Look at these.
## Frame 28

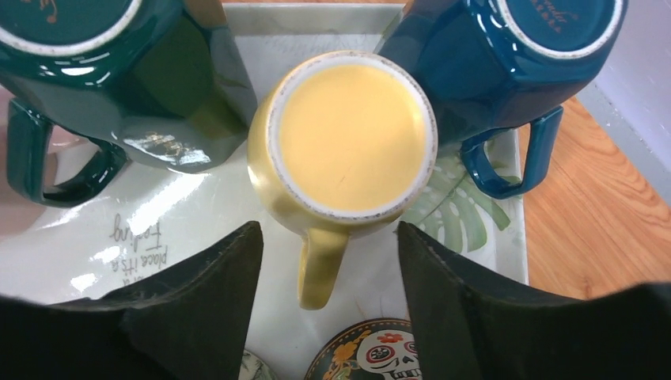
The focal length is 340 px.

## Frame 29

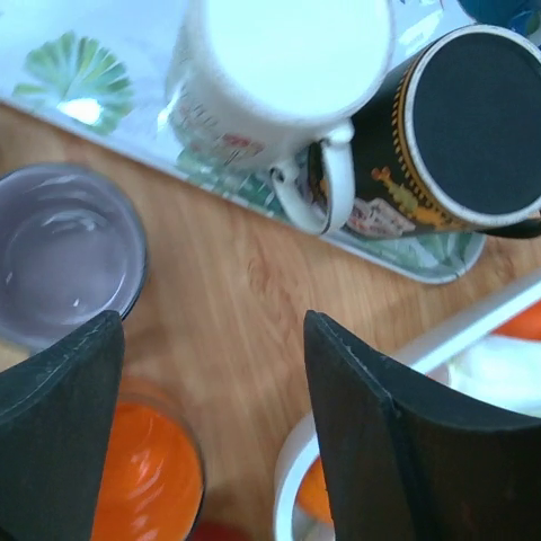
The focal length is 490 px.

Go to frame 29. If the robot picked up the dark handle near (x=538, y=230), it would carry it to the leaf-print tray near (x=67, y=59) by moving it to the left in the frame.
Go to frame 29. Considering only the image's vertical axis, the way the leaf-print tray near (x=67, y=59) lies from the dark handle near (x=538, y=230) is up.
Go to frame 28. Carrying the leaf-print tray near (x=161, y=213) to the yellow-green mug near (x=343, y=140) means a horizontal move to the right in the frame.
